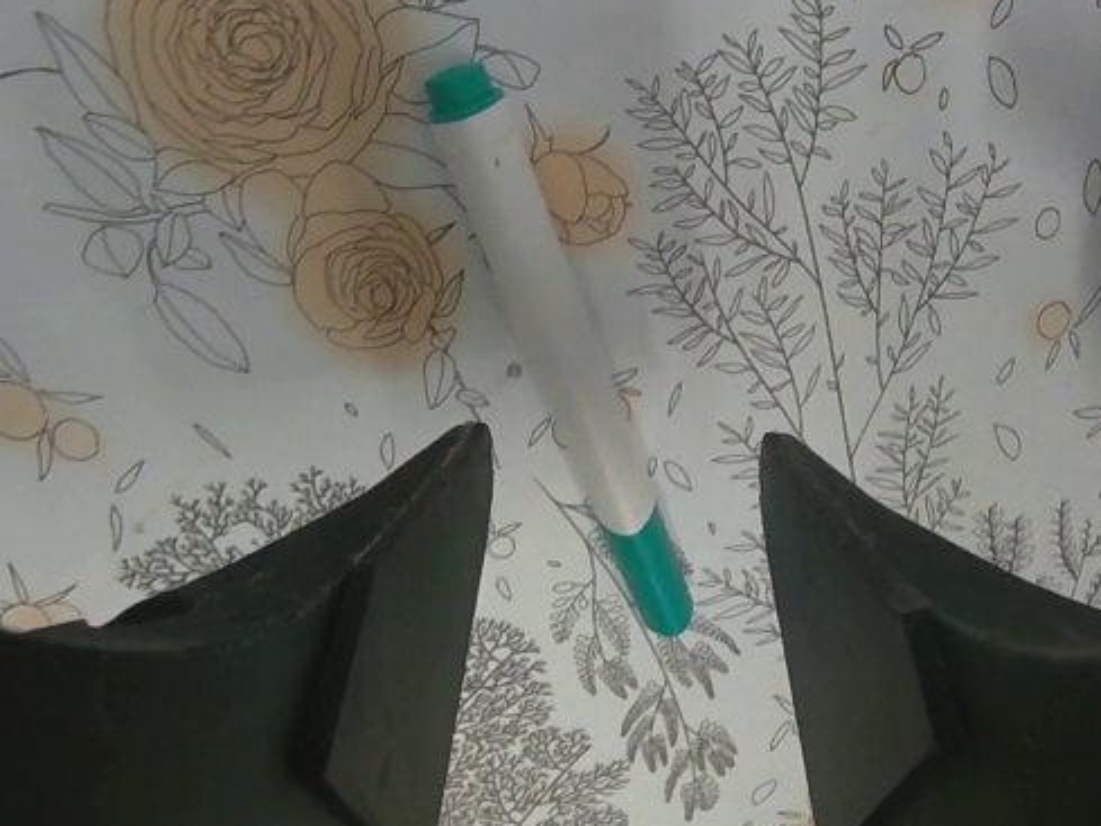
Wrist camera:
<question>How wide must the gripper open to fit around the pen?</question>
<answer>around 0.014 meters</answer>
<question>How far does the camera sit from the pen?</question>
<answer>around 0.142 meters</answer>
